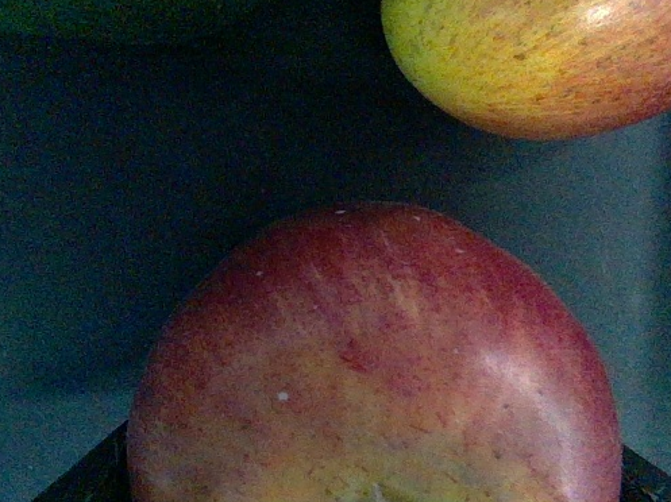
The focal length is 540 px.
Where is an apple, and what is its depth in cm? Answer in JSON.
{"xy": [376, 390], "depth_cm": 6.1}
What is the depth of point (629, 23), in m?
0.074
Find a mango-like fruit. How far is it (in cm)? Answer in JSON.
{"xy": [571, 53], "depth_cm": 7.8}
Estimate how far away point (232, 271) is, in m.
0.071
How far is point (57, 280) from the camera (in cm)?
11.9
